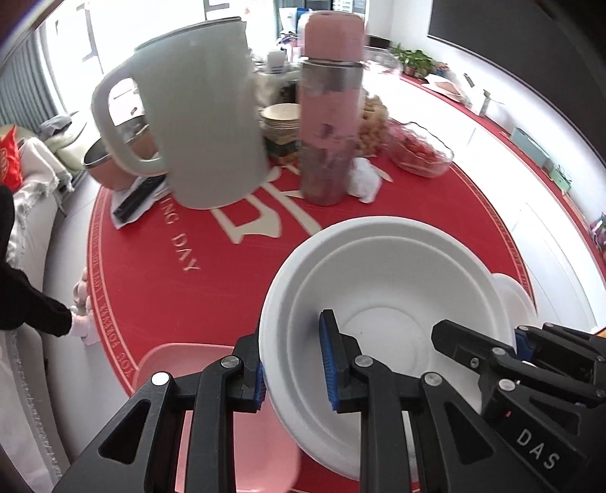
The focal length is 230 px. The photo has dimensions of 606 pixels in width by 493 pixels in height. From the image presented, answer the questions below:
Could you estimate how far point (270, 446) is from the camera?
14.8 centimetres

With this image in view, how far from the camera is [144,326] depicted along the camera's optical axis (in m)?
0.210

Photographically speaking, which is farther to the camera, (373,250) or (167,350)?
(167,350)

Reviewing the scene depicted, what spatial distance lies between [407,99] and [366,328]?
1.850 m

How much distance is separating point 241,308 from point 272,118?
257 mm

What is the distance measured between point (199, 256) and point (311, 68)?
23.3 cm

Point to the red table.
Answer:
[212, 273]

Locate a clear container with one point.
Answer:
(420, 150)

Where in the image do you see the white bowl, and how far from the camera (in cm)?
[383,303], 13.7 cm

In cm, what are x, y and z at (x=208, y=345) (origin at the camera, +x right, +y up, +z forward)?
(-6.9, -6.7, 16.4)

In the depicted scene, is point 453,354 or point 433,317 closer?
point 453,354

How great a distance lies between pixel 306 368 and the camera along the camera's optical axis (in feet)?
0.307

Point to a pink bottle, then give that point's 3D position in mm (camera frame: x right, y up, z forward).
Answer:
(330, 114), at (30, 135, 186)

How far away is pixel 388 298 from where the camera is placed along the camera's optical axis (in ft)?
0.448

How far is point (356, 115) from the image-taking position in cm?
19.6

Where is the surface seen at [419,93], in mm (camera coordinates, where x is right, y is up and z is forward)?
(854, 1163, 1163)

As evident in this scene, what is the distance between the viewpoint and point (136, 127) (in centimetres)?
31.3

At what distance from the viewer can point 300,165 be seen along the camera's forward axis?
0.866 feet

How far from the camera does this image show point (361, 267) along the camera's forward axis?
0.419ft

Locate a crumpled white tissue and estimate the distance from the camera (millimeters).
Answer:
(366, 178), 286 millimeters

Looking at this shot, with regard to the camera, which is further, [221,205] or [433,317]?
[221,205]

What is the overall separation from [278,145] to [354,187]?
0.414 ft

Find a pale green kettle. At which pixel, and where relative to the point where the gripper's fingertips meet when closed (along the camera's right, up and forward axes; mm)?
(201, 114), offset (-105, 193, 73)
